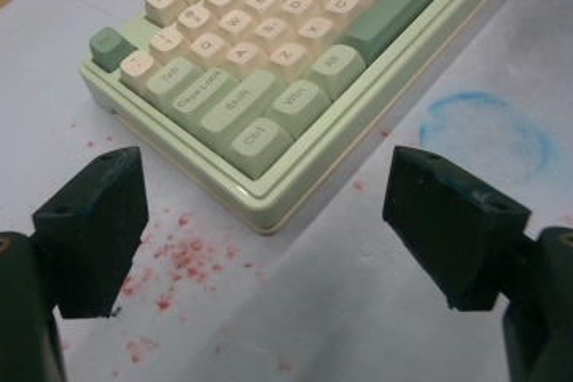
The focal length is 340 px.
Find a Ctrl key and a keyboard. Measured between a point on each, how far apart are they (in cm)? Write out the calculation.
Ctrl key: at (261, 144), depth ≈ 12.8 cm
Keyboard: at (252, 83), depth ≈ 14.3 cm
Difference in the image plane ≈ 2.8 cm
Depth difference = 14.3 - 12.8 = 1.5 cm
Total distance = sqrt(difference in the image plane^2 + depth difference^2) = sqrt(2.8^2 + 1.5^2) = 3.2 cm
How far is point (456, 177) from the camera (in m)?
0.083
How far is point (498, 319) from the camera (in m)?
0.108
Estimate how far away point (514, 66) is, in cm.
15.2
